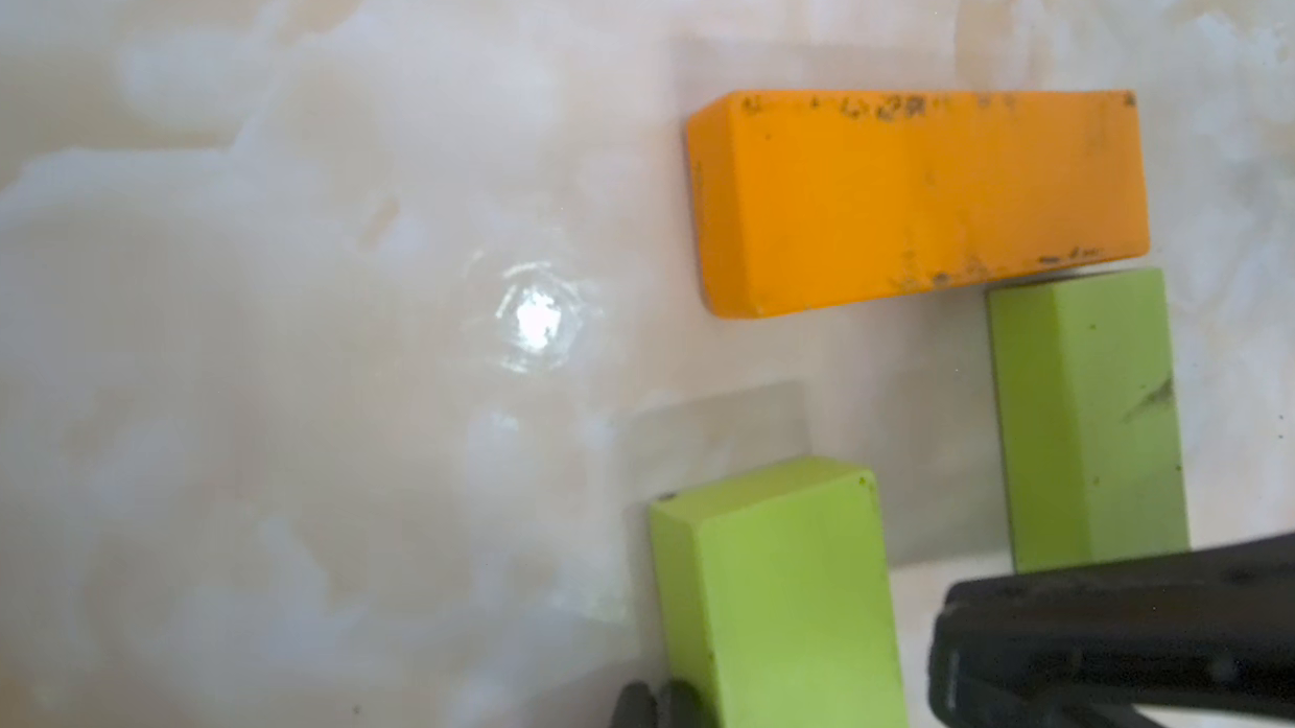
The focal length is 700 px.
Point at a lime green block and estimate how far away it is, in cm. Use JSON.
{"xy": [1084, 424], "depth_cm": 11.7}
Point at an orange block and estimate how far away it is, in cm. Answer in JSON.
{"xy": [917, 200], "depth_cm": 10.3}
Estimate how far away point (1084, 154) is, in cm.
12.0
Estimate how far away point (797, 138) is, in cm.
9.5
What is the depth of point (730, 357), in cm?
10.6
